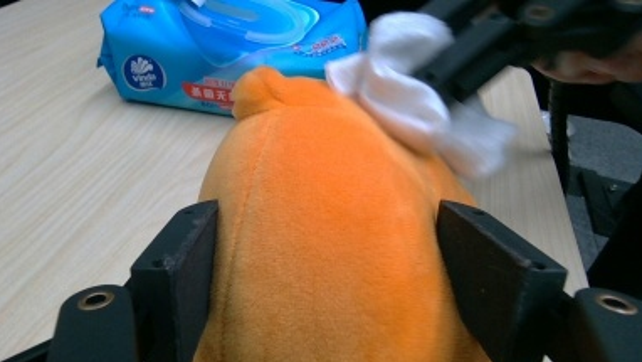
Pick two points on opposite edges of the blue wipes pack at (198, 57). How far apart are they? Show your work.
Real size ≈ 18.2 cm
Endpoints: (99, 57), (338, 57)
Size in pixels = 338 - 99 = 239 px
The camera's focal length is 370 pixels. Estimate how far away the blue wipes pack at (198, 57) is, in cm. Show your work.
Depth = focal length · real size / size in pixels = 370 · 18.2 / 239 = 28.2 cm
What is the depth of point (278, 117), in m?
0.103
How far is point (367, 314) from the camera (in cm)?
8.0
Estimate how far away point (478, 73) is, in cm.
11.3
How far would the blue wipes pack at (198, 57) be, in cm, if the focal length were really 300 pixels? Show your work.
Depth = focal length · real size / size in pixels = 300 · 18.2 / 239 = 22.8 cm
